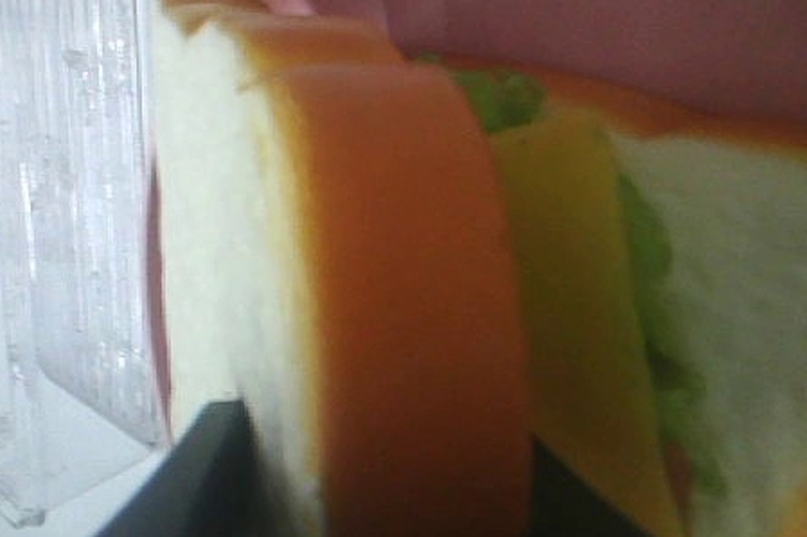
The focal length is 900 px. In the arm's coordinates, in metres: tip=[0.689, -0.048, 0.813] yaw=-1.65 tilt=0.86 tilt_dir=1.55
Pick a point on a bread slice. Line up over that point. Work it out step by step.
Bread slice: at (338, 257)
Where the gripper would land: (622, 302)
Gap right in the image ~ 0.023 m, after correcting for the viewing angle (in raw pixels, the point is left of the landing spot)
Gap up in the image ~ 0.044 m
Image right, in the arm's axes = (cos(yaw), sin(yaw)) = (cos(-1.65), sin(-1.65)) = (-0.079, -0.997)
Image up, in the arm's axes = (-sin(yaw), cos(yaw)) = (0.997, -0.079)
Move = gap right * image right + gap up * image up = 0.023 * (-0.079, -0.997) + 0.044 * (0.997, -0.079) = (0.042, -0.026) m
New position = tip + move = (0.689, -0.048) + (0.042, -0.026) = (0.731, -0.074) m
Length of the move = sqrt(0.042**2 + (-0.026)**2) = 0.049 m
Lined up already (within 0.02 m)? 0.049 >= 0.02, so no
